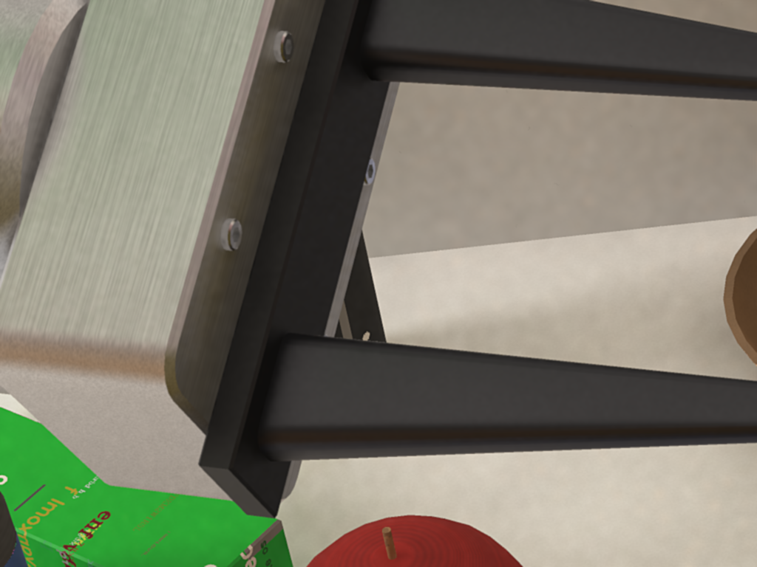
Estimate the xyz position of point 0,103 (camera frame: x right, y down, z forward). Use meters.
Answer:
(-0.060, -0.029, 0.430)

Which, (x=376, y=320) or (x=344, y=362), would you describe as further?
(x=376, y=320)

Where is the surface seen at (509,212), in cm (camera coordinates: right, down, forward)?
(4.9, -2.6, 100.5)

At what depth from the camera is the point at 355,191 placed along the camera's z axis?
17.93 inches

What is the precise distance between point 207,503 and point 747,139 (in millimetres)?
254

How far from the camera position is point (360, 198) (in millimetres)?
474

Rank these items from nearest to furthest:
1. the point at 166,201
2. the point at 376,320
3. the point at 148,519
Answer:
the point at 166,201
the point at 148,519
the point at 376,320

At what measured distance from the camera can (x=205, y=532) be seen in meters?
0.85

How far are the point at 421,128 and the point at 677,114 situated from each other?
93 millimetres

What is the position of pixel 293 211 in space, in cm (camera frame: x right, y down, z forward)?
(-1.4, -1.2, 43.5)

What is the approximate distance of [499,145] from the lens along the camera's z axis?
0.99 metres

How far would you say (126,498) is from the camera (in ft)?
2.85

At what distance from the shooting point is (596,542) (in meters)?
0.87

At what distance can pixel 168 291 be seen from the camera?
41.4cm

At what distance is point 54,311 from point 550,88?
3.56 inches

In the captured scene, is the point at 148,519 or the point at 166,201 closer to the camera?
the point at 166,201

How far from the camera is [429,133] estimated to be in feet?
3.24

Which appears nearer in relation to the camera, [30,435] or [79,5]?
[79,5]

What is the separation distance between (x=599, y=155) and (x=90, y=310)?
0.59 meters

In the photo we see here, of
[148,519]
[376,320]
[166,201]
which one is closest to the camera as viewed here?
[166,201]

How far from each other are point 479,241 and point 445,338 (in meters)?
0.06

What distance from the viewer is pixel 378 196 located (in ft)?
3.29

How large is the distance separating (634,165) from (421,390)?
57.8cm
